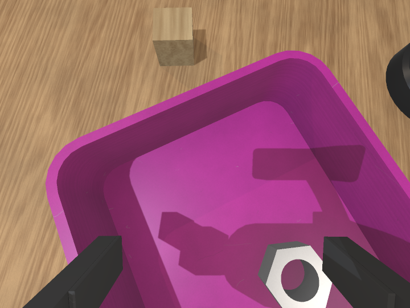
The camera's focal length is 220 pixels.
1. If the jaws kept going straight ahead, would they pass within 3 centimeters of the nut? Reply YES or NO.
NO.
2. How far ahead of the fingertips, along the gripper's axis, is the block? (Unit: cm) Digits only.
7
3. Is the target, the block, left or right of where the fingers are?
left
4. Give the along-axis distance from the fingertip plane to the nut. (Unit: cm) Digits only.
3
